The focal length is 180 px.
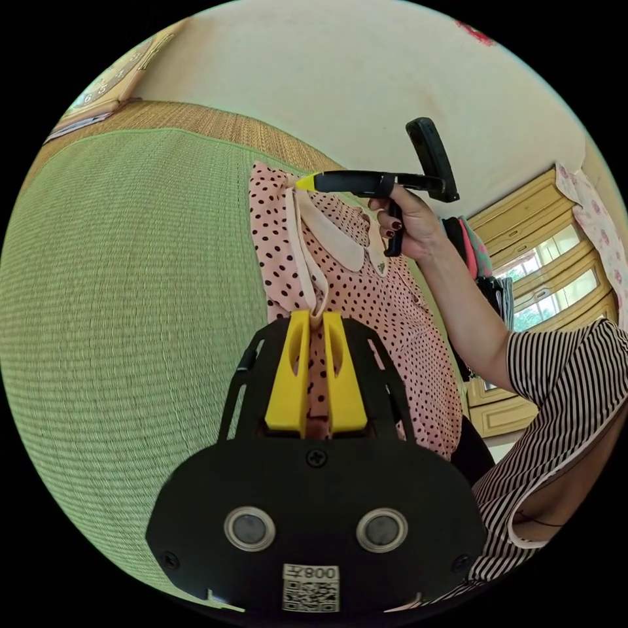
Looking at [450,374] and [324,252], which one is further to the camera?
[450,374]

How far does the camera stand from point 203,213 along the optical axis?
0.171 m

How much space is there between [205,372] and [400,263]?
0.541m

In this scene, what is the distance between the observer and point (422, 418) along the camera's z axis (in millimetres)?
285

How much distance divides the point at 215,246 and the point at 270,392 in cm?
17.1

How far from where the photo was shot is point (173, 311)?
0.416 feet

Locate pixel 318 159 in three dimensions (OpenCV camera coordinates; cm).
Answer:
(0.5, -51.7, 46.1)

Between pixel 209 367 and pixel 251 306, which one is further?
pixel 251 306

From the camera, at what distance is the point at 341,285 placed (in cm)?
26.8

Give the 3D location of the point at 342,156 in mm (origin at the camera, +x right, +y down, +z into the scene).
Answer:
(101, -645, 547)

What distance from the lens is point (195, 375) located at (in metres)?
0.124

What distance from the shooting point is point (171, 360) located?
11.5 centimetres

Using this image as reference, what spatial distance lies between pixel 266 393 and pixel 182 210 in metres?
0.220

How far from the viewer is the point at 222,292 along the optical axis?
0.529ft

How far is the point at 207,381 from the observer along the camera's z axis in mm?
128

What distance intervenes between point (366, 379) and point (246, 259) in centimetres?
17.9

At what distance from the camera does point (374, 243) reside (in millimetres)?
444

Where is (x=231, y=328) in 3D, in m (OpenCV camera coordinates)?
(-0.077, 0.007, 0.156)

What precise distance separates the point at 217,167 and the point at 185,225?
14.6 cm

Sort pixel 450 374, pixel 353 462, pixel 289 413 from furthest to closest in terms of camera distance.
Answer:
1. pixel 450 374
2. pixel 289 413
3. pixel 353 462

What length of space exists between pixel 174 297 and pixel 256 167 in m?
0.276

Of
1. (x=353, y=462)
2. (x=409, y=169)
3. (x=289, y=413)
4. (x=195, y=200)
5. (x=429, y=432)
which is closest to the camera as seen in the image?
(x=353, y=462)

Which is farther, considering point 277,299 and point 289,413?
point 277,299
